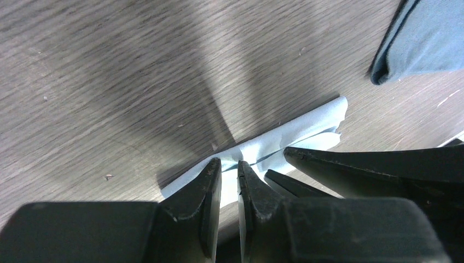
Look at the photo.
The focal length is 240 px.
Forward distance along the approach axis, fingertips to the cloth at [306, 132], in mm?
24 mm
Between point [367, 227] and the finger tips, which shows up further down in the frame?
point [367, 227]
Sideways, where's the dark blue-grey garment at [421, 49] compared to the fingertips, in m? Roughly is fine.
right: 0.13 m
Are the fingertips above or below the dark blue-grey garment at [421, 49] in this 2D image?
below
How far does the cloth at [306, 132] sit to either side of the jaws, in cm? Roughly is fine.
right: 6 cm
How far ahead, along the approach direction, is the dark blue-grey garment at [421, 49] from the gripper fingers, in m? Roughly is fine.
0.06 m
